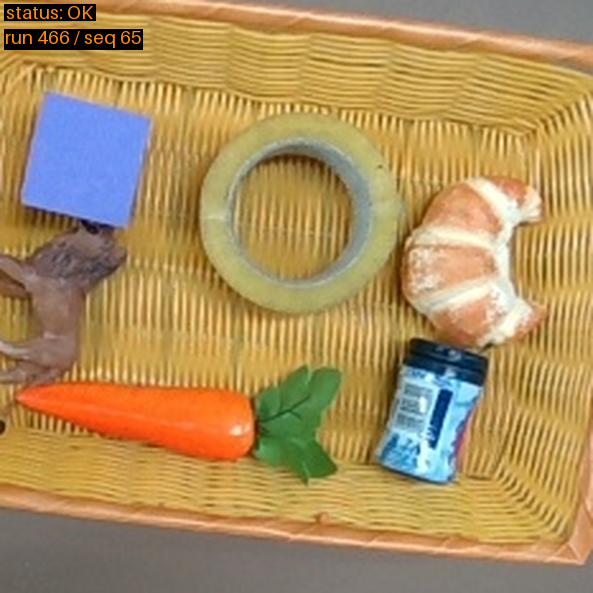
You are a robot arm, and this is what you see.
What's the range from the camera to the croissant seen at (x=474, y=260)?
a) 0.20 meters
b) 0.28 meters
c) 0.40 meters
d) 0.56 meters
d

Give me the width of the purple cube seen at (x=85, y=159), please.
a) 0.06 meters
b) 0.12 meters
a

